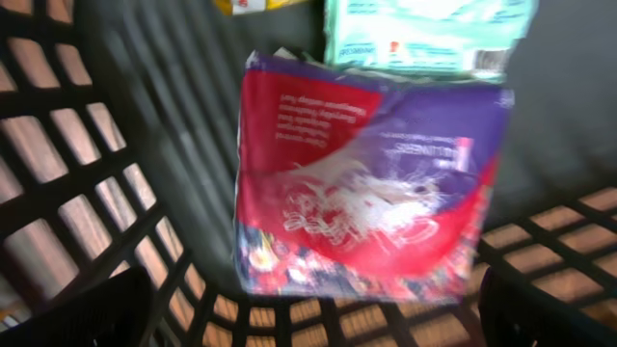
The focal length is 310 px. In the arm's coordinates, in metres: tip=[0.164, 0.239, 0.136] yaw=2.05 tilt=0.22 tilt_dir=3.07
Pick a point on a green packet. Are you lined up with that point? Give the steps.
Green packet: at (448, 39)
Spot straight below the gripper: (293, 210)
Error right in the image ≈ 0.082 m
Error up in the image ≈ 0.082 m
Image right, in the arm's axes = (cos(yaw), sin(yaw)) = (cos(2.05), sin(2.05)) = (-0.461, 0.887)
Image up, in the arm's axes = (-sin(yaw), cos(yaw)) = (-0.887, -0.461)
Move = error right * image right + error up * image up = 0.082 * (-0.461, 0.887) + 0.082 * (-0.887, -0.461) = (-0.111, 0.035) m
New position = tip + move = (0.164, 0.239) + (-0.111, 0.035) = (0.053, 0.274) m
Distance to move = sqrt((-0.111)^2 + 0.035^2) = 0.116 m
Lined up (within 0.02 m)? 0.116 >= 0.02, so no
